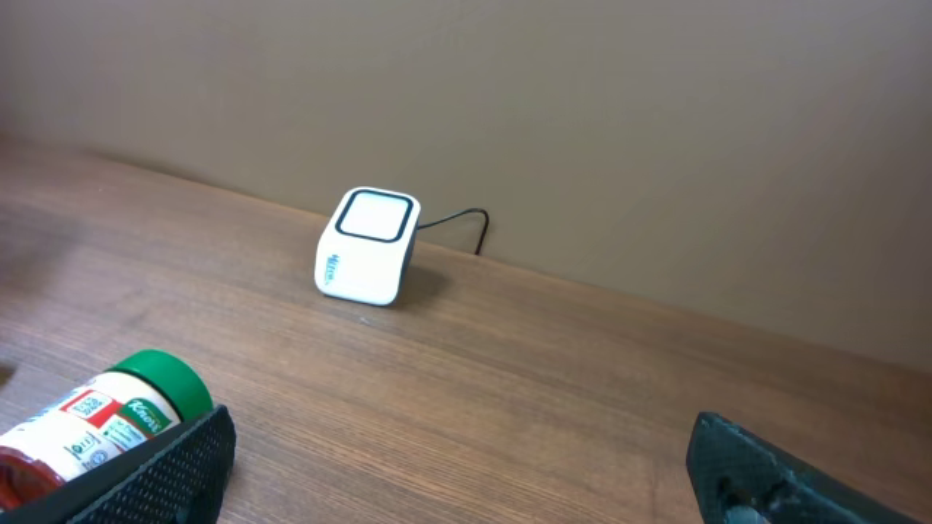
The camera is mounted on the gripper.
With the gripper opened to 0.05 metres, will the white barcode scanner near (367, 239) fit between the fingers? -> No.
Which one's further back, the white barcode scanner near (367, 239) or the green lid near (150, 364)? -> I'd go with the white barcode scanner.
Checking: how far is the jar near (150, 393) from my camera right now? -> Its depth is about 25.9 centimetres.
